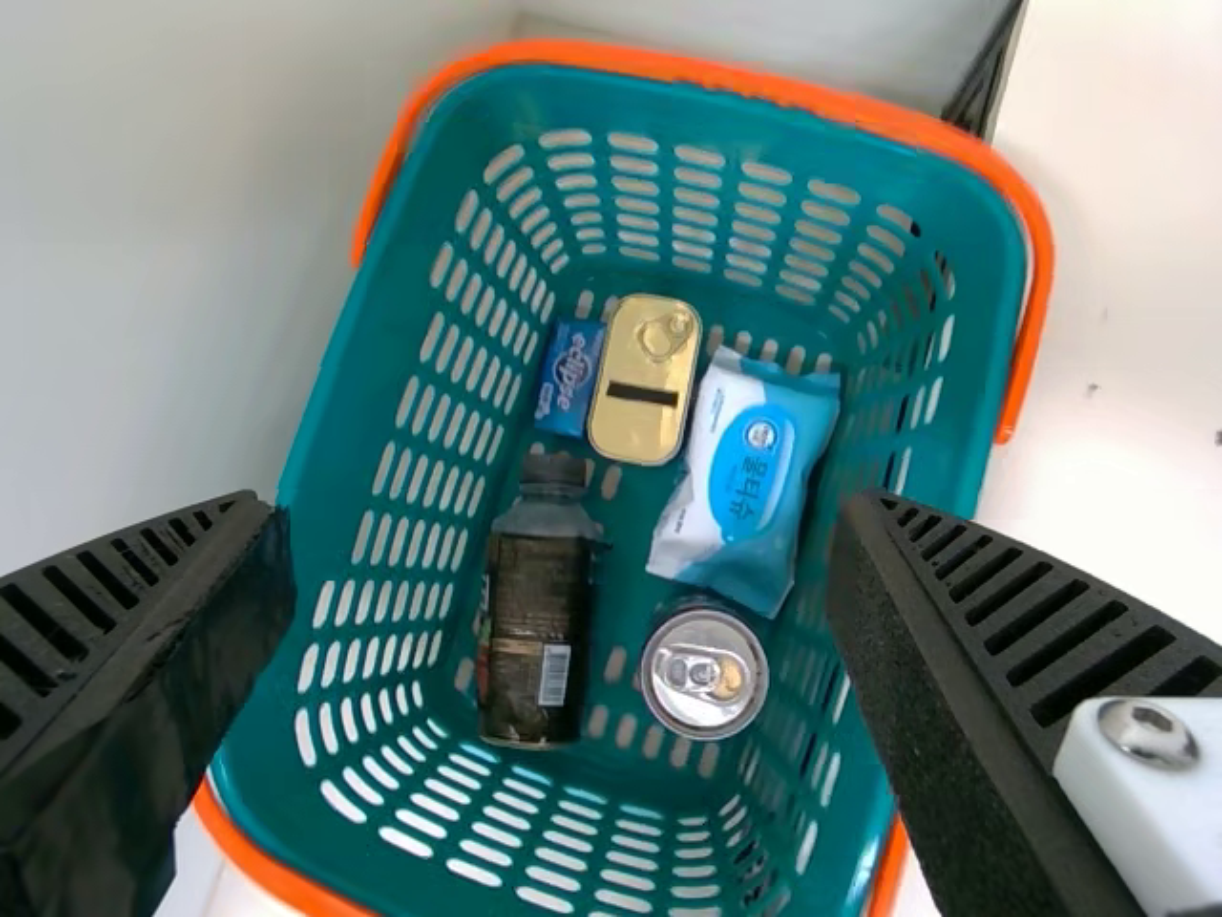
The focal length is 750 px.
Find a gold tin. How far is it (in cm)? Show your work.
Location: (652, 348)
Opposite edges: (629, 460), (662, 296)
Size in the image = sqrt((662 - 629)**2 + (460 - 296)**2) = 167 px
Actual size ~ 10.1 cm
Depth = focal length * actual size / size in the image = 750 * 10.1 / 167 = 45.4 cm
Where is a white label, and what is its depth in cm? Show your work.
Location: (554, 682)
Opposite edges: (551, 705), (558, 644)
Size in the image = sqrt((558 - 551)**2 + (705 - 644)**2) = 61 px
Actual size ~ 3.3 cm
Depth = focal length * actual size / size in the image = 750 * 3.3 / 61 = 40.6 cm
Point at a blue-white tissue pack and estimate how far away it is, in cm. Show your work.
Location: (760, 419)
Opposite edges: (686, 464), (804, 496)
Size in the image = sqrt((804 - 686)**2 + (496 - 464)**2) = 122 px
Actual size ~ 6.9 cm
Depth = focal length * actual size / size in the image = 750 * 6.9 / 122 = 42.4 cm
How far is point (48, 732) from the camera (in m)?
0.07
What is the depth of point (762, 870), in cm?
33.1
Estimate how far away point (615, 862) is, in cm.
36.9
